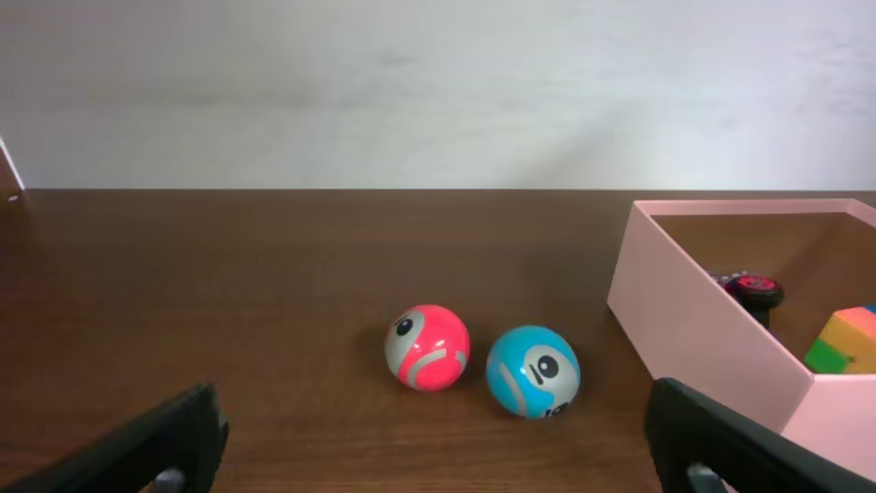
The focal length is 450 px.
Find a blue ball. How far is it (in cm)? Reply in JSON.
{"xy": [534, 370], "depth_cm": 26.7}
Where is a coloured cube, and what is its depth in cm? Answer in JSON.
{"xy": [841, 354], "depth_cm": 31.1}
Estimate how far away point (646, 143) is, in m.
0.606
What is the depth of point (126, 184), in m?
0.610
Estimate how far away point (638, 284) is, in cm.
34.9
